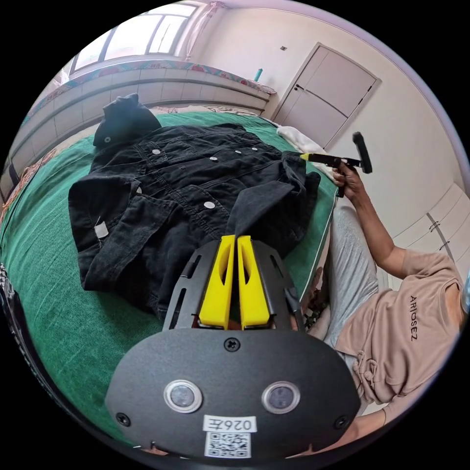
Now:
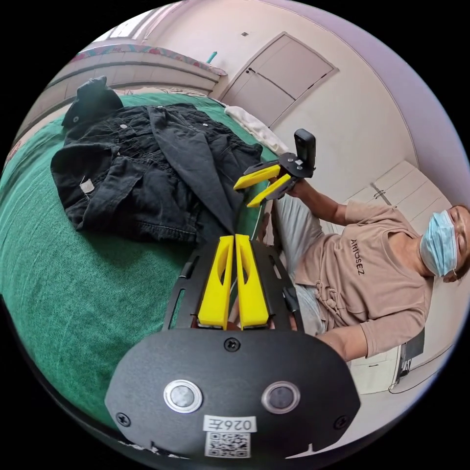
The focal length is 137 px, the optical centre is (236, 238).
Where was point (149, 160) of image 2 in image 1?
[172, 204]
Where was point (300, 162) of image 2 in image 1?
moved
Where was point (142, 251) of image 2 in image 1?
[148, 323]
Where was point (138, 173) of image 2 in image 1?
[155, 222]
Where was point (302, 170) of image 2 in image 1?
moved
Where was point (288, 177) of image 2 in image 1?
moved
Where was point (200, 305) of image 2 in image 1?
on the gripper
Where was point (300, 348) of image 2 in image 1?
on the gripper
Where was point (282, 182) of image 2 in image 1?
moved
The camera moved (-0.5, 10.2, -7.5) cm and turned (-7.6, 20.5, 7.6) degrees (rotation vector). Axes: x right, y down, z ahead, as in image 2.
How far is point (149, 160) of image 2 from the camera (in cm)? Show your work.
Same point in image 1: (172, 204)
Lens distortion: too large to triangulate
Estimated depth ~ 24.4 cm
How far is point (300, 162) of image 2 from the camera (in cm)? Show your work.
Same point in image 1: it moved, so can't triangulate
Estimated depth ~ 26.8 cm
